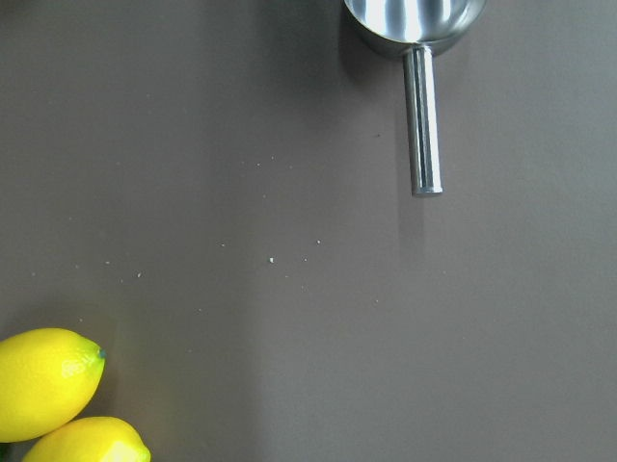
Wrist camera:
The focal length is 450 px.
Does pixel (497,359) lie beyond 50 cm of the camera?
Answer: no
Does pixel (201,313) lie beyond 20 cm of the camera?
Answer: yes
Does pixel (328,181) lie beyond 10 cm of the camera?
Answer: yes
Does pixel (603,132) lie beyond 80 cm of the camera?
Answer: no
Does pixel (523,125) lie beyond 25 cm of the camera?
Answer: yes
Does pixel (325,383) lie beyond 22 cm of the camera?
Answer: yes
